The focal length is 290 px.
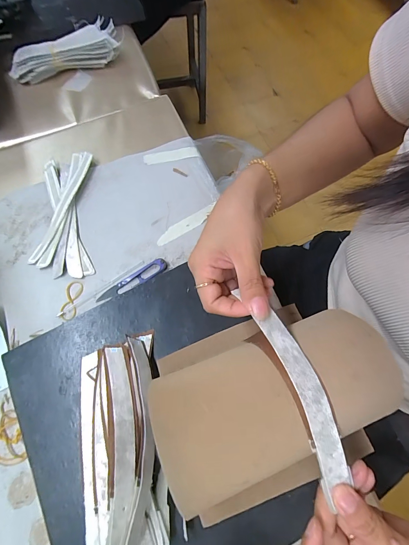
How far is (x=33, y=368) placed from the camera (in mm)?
333

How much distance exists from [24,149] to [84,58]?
0.204 m

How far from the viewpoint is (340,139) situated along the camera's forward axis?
0.316 m

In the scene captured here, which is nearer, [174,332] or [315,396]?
[315,396]

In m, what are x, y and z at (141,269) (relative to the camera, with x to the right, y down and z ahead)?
(-0.085, -0.005, 0.394)

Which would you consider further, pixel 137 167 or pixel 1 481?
pixel 137 167

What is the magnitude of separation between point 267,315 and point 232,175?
455mm

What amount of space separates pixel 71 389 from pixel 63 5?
2.254 ft

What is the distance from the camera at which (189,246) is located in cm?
40.7

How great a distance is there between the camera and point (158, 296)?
36.3 centimetres

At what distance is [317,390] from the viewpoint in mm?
204

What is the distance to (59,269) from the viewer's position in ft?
1.290

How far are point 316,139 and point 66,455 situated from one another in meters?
0.423

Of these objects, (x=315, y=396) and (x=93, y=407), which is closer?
(x=315, y=396)

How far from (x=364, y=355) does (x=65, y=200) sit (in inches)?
16.21

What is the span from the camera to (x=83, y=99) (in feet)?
1.712

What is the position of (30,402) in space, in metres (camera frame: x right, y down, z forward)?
(-0.189, 0.141, 0.320)

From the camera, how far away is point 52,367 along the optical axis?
1.095ft

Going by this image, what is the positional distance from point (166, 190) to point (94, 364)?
0.260 m

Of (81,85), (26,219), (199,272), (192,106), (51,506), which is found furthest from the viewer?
(192,106)

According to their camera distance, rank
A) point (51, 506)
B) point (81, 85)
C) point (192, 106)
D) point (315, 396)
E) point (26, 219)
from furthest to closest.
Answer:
point (192, 106)
point (81, 85)
point (26, 219)
point (51, 506)
point (315, 396)

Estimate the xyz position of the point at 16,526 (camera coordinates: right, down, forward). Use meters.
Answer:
(-0.193, 0.260, 0.302)

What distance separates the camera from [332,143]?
31.3 cm
